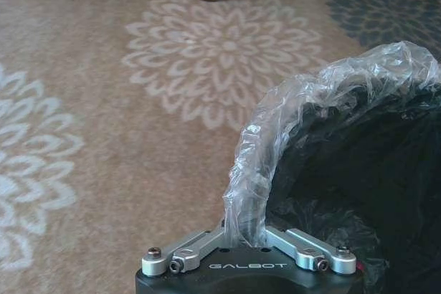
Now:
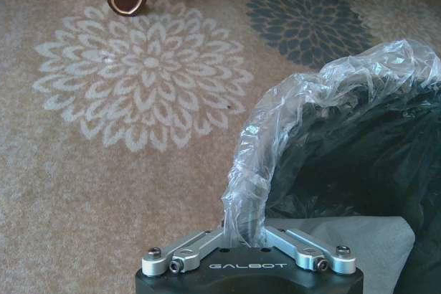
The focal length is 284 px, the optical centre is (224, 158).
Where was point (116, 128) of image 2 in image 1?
[195, 105]
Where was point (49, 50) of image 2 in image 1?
[137, 29]
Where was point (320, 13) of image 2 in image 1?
[404, 6]
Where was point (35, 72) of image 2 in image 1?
[124, 49]
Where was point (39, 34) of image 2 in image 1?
[128, 14]
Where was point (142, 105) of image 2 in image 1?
[220, 85]
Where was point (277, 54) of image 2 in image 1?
[357, 45]
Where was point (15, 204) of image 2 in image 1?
[102, 165]
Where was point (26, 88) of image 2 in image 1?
[116, 62]
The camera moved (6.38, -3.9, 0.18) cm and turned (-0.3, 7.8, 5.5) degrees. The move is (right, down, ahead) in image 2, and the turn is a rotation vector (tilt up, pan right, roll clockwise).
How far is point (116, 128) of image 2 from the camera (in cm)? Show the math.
Match in image 1: (195, 105)
Lens distortion: small
Corrected for the turn = (195, 105) rotated by (0.3, -7.8, -5.5) degrees = (150, 107)
Parallax in x = 150 - 116 = 34 px
Pixels from centre = 150 - 224 = -74 px
Depth = (focal length * move right - pixels from centre * move ahead) / parallax = (284 * 6.38 - (-74) * 0.18) / 34 = (1811.92 - (-13.32)) / 34 = 1825.24 / 34 = 53.7 cm
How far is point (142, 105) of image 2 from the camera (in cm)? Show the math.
Match in image 1: (220, 85)
Lens distortion: small
Corrected for the turn = (220, 85) rotated by (0.3, -7.8, -5.5) degrees = (174, 85)
Parallax in x = 174 - 142 = 32 px
Pixels from centre = 174 - 224 = -50 px
Depth = (focal length * move right - pixels from centre * move ahead) / parallax = (284 * 6.38 - (-50) * 0.18) / 32 = (1811.92 - (-9)) / 32 = 1820.92 / 32 = 56.9 cm
